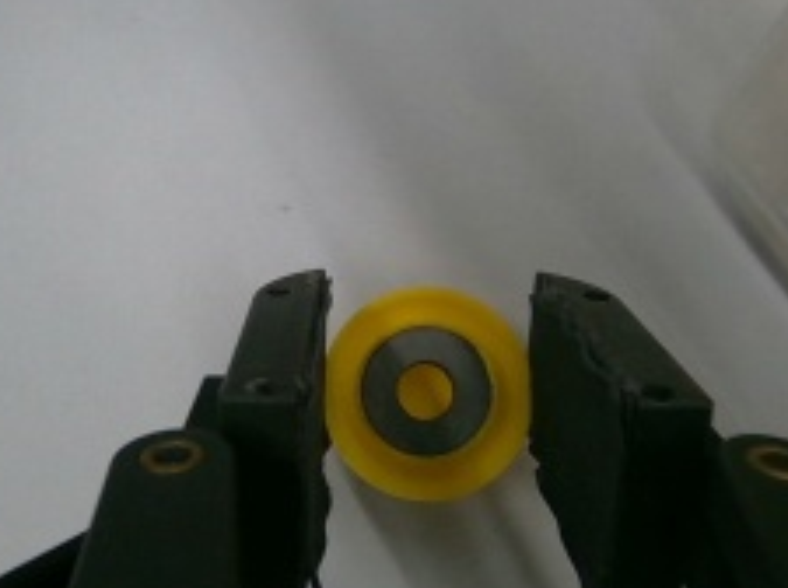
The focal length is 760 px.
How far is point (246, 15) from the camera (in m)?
0.150
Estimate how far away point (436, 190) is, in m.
0.137
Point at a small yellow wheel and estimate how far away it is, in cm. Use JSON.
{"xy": [429, 365], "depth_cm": 9.0}
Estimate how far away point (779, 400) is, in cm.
12.2
